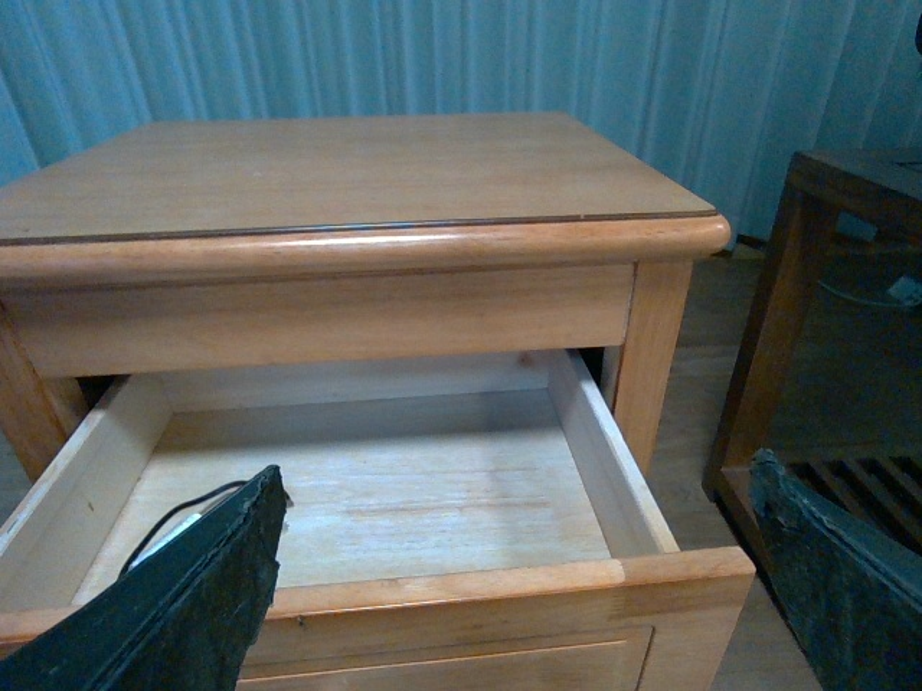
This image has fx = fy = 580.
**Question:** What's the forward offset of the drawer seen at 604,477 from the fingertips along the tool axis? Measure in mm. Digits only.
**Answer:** 208

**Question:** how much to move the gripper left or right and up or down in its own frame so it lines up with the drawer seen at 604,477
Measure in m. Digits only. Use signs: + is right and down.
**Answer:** (0.084, 0.189)

